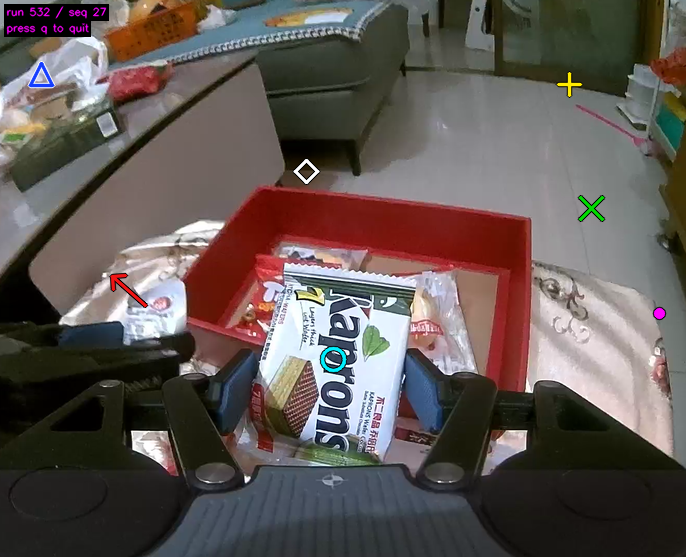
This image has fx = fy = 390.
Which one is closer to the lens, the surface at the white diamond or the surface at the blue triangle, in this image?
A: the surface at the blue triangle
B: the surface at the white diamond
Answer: A
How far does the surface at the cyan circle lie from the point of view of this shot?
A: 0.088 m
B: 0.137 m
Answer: B
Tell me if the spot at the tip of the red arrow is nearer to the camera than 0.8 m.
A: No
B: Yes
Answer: B
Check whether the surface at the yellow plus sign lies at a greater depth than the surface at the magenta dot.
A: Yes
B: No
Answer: A
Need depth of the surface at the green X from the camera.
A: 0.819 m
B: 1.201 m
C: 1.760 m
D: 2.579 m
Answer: A
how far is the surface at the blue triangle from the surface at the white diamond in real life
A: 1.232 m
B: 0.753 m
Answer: B
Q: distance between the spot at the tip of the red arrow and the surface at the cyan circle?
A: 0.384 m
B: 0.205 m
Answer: A
